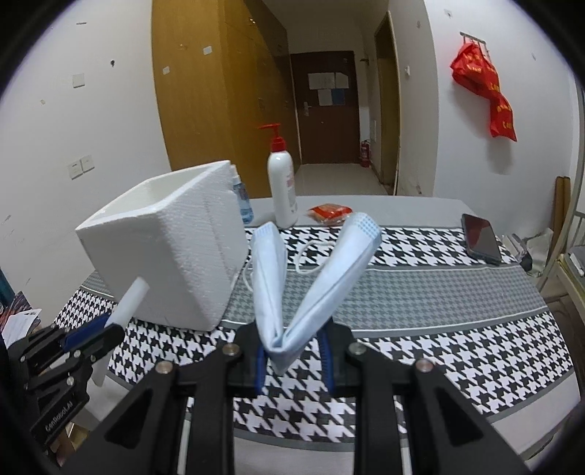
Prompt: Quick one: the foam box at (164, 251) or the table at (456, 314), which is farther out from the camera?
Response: table

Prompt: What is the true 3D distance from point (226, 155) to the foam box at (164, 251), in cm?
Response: 141

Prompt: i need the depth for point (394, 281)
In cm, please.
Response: 29

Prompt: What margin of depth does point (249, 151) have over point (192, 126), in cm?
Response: 32

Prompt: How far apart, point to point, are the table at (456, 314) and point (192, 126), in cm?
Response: 168

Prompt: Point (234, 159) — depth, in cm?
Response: 140

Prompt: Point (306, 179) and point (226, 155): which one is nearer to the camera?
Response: point (226, 155)

